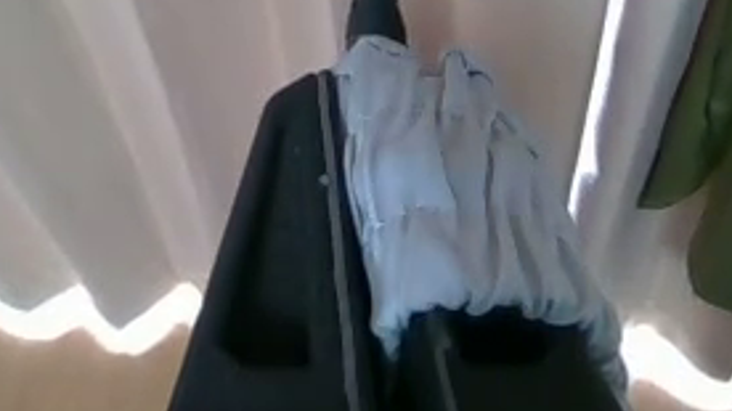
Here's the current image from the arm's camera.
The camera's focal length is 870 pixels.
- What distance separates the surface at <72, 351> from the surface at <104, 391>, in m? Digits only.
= 0.085
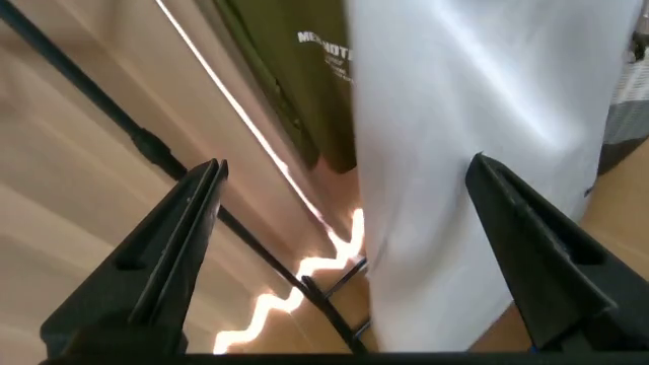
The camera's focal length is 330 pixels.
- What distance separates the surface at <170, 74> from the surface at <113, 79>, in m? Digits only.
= 0.096
